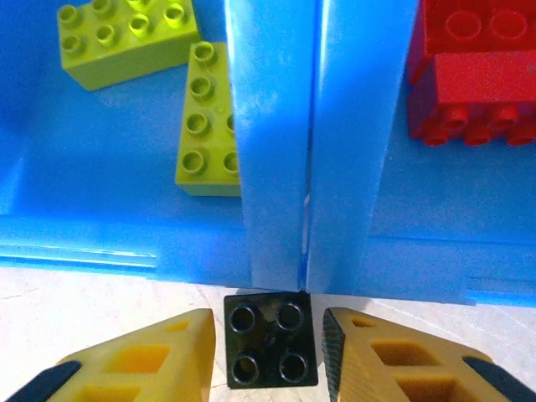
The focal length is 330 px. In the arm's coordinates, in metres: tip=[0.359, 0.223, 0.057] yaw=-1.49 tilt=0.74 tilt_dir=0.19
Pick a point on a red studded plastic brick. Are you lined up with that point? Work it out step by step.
Red studded plastic brick: pixel (475, 98)
Spot straight below the gripper: (273, 322)
Gap right in the picture ≈ 0.070 m
Gap up in the picture ≈ 0.072 m
Picture right, in the arm's axes = (cos(yaw), sin(yaw)) = (cos(-1.49), sin(-1.49)) = (0.081, -0.997)
Picture up, in the arm's axes = (-sin(yaw), cos(yaw)) = (0.997, 0.081)
Move = gap right × picture right + gap up × picture up = 0.070 × (0.081, -0.997) + 0.072 × (0.997, 0.081) = (0.077, -0.064) m
New position = tip + move = (0.359, 0.223) + (0.077, -0.064) = (0.436, 0.159) m
Distance to move = √(0.077² + (-0.064)²) = 0.100 m
Lined up (within 0.02 m)? 0.100 ≥ 0.02, so no
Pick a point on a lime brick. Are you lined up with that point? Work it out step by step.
Lime brick: pixel (114, 41)
Spot straight below the gripper: (273, 322)
Gap right in the picture ≈ -0.070 m
Gap up in the picture ≈ 0.117 m
Picture right, in the arm's axes = (cos(yaw), sin(yaw)) = (cos(-1.49), sin(-1.49)) = (0.081, -0.997)
Picture up, in the arm's axes = (-sin(yaw), cos(yaw)) = (0.997, 0.081)
Move = gap right × picture right + gap up × picture up = -0.070 × (0.081, -0.997) + 0.117 × (0.997, 0.081) = (0.111, 0.079) m
New position = tip + move = (0.359, 0.223) + (0.111, 0.079) = (0.470, 0.302) m
Distance to move = √(0.111² + 0.079²) = 0.136 m
Lined up (within 0.02 m)? 0.136 ≥ 0.02, so no
